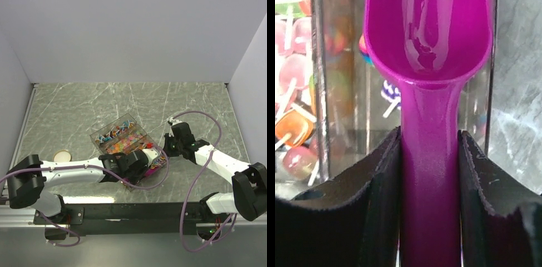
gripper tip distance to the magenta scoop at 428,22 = 55 mm
